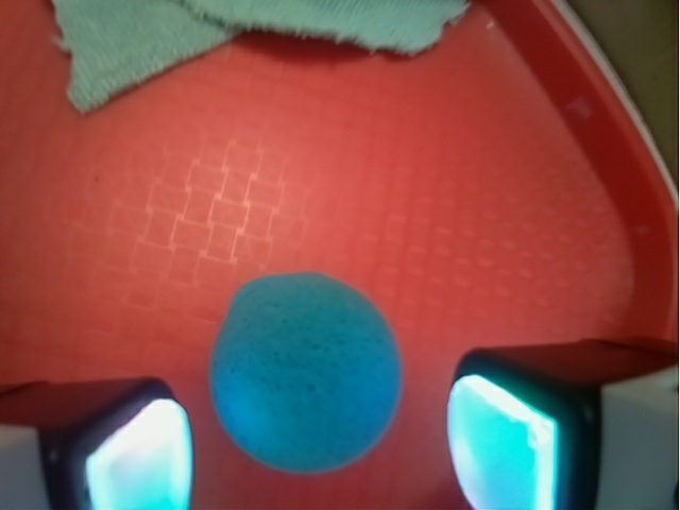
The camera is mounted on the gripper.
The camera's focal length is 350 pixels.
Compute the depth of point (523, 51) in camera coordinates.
About 0.130 metres from the camera.
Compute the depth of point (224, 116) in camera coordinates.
About 0.101 metres from the camera.
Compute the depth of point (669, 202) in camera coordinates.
About 0.122 metres from the camera.
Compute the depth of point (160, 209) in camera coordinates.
About 0.094 metres from the camera.
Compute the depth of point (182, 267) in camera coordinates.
About 0.093 metres from the camera.
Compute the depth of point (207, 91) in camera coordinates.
About 0.101 metres from the camera.
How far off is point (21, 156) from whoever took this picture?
Around 0.087 metres.
